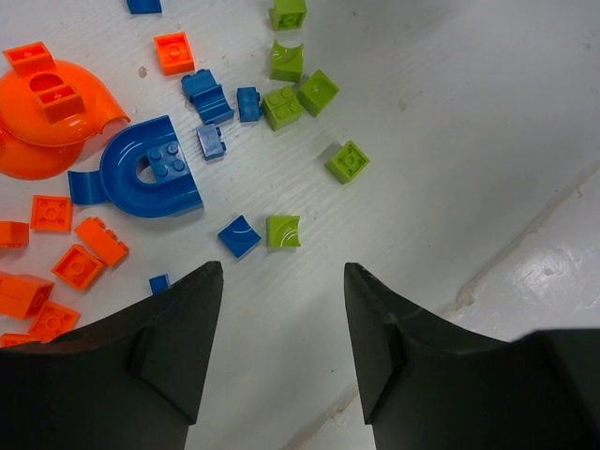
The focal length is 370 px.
(1) Which arrow key, right or left, moves a cursor on this image from the lime green brick at (349, 161) toward the tiny blue brick at (238, 236)?
Solution: Left.
(2) Which sideways nudge to the lime green brick at (349, 161) is the risky one with the tiny blue brick at (238, 236) nearby, right or left from the camera's view?
Solution: Left.
(3) Which side of the photo, top or bottom, should a crop start from so that the tiny blue brick at (238, 236) disappears before the lime green brick at (349, 161)?
Solution: Bottom.
